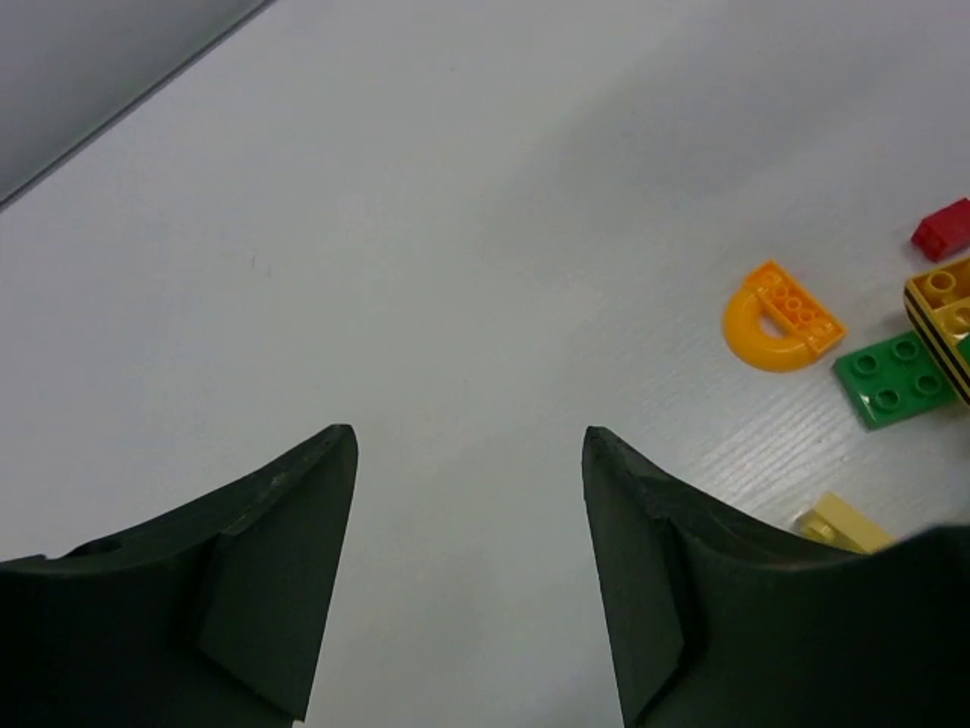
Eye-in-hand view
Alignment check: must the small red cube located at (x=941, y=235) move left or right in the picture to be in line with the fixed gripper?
Left.

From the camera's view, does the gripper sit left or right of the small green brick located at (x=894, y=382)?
Left.

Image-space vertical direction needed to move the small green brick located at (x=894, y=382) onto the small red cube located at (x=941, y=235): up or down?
Up.

